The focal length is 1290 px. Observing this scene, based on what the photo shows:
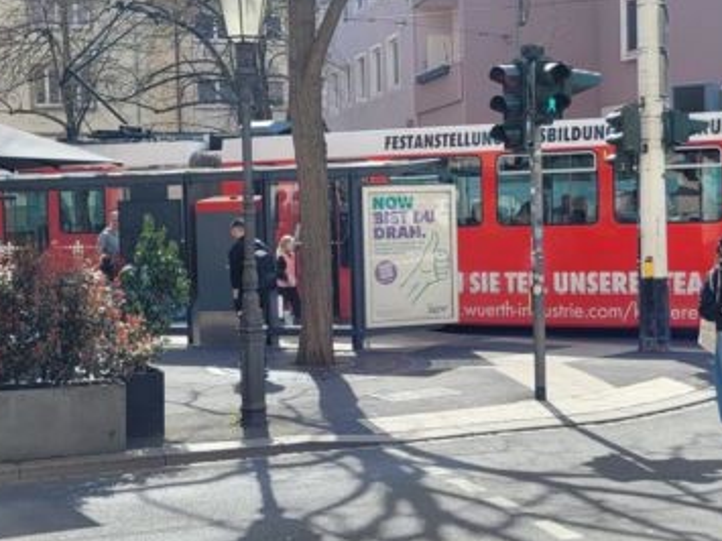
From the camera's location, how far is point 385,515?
27.3 ft

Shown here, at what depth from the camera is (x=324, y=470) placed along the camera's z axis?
1005 centimetres

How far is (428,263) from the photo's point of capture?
703 inches

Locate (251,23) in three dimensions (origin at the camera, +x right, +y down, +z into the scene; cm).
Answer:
(-104, -235, 1242)

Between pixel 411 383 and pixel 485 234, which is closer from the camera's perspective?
pixel 411 383

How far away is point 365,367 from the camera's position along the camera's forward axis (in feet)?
52.0

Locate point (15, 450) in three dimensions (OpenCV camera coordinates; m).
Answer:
(-2.66, 1.39, 10.22)

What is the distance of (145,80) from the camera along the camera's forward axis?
3767 cm

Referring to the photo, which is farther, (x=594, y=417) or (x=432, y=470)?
(x=594, y=417)

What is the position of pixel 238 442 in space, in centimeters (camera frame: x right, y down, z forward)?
(-101, 144, 1089)

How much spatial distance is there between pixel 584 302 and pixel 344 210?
416cm

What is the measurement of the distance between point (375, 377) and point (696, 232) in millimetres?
6112

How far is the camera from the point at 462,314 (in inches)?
813

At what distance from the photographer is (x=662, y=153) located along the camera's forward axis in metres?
16.1

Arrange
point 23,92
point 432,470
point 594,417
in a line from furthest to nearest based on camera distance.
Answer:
point 23,92 → point 594,417 → point 432,470

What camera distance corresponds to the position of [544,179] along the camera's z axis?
19.8 m

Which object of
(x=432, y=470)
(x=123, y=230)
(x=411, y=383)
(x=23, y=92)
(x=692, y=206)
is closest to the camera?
(x=432, y=470)

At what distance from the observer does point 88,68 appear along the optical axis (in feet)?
128

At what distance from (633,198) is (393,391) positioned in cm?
691

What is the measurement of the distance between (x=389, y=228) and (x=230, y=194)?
4.76 meters

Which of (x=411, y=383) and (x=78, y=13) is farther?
(x=78, y=13)

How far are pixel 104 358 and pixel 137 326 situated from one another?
0.39m

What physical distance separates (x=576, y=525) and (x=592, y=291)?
39.0 feet
